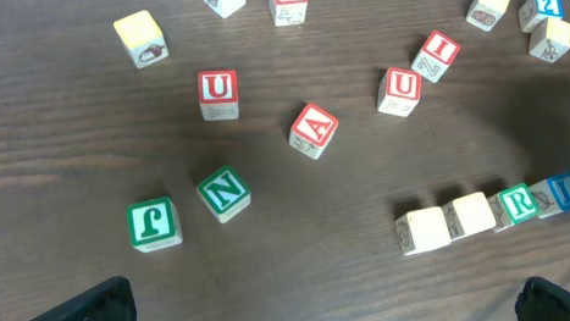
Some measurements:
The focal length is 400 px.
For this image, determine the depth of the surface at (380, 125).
Roughly 356 mm
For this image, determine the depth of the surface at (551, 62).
Roughly 401 mm
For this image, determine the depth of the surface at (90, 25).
Roughly 369 mm
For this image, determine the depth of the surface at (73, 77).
Roughly 350 mm
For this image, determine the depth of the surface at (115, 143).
Roughly 332 mm
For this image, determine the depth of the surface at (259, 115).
Roughly 351 mm
